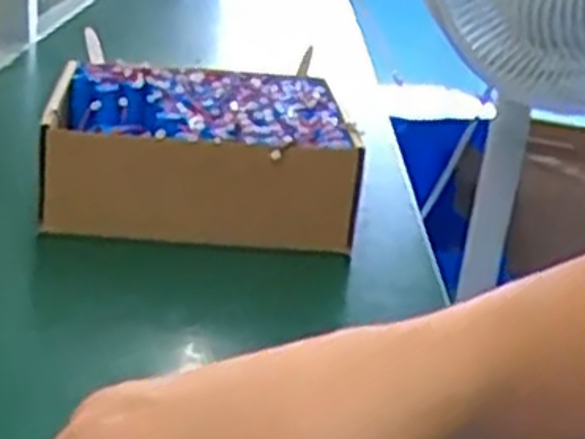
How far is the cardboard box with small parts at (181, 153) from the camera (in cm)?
71.3
